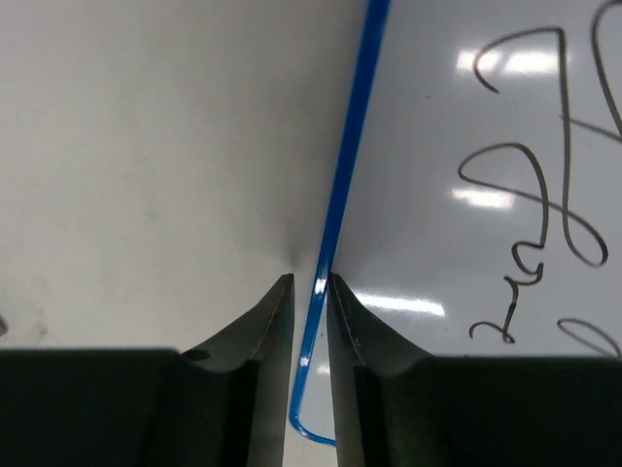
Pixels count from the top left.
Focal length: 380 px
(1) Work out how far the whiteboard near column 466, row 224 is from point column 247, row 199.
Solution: Straight line: 3.2in.
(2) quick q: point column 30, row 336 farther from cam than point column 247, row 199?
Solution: yep
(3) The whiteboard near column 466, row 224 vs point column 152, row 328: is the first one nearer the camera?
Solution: yep
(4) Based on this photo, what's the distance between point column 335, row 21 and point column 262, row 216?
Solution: Somewhere around 2.8in.
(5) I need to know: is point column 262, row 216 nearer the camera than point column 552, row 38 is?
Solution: nope
